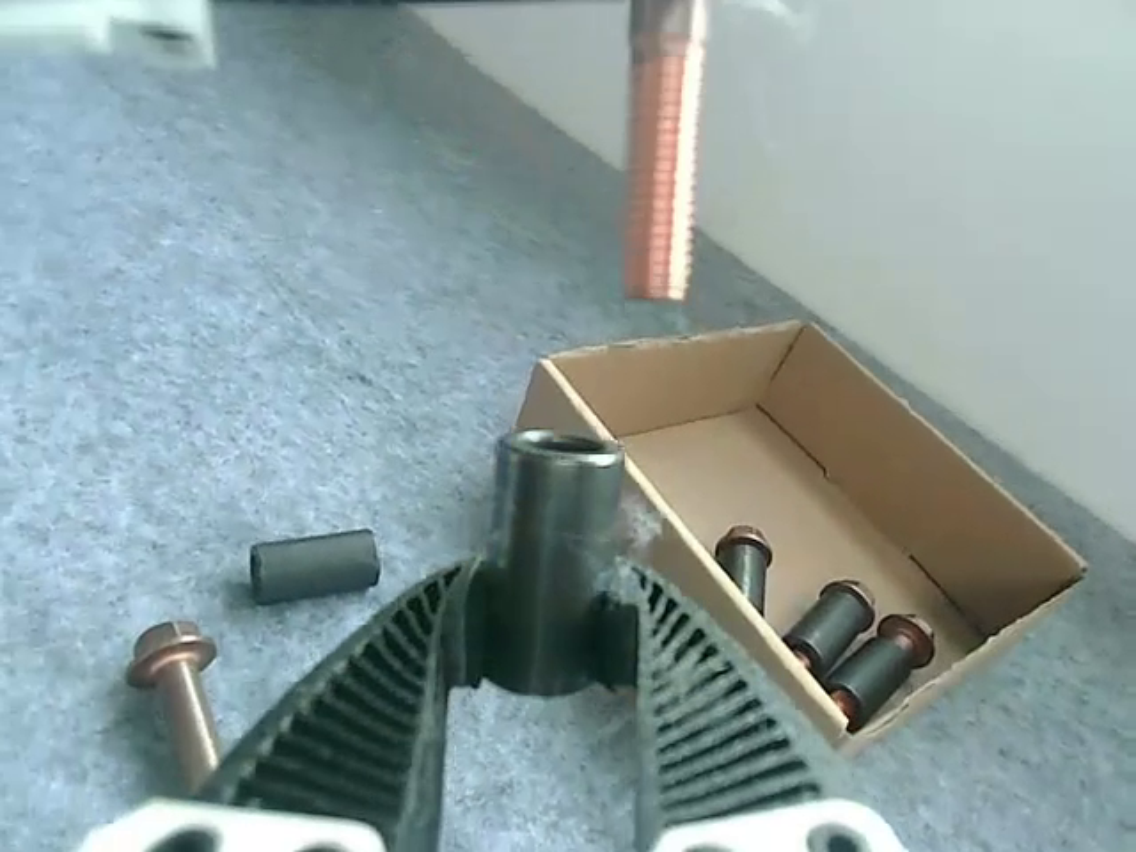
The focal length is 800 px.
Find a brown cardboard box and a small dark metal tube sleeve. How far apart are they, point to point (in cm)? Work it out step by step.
Brown cardboard box: pixel (758, 426), depth: about 37.9 cm
Small dark metal tube sleeve: pixel (551, 551), depth: about 10.6 cm
Gap in the image plane: about 8.7 cm
Depth gap = 37.9 - 10.6 = 27.3 cm
Straight-line distance = sqrt(gap in the image plane^2 + depth gap^2) = sqrt(8.7^2 + 27.3^2) = 28.7 cm
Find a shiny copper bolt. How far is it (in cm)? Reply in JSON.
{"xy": [668, 27], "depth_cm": 9.6}
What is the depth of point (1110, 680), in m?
0.325
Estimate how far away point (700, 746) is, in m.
0.085
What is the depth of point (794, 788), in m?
0.080
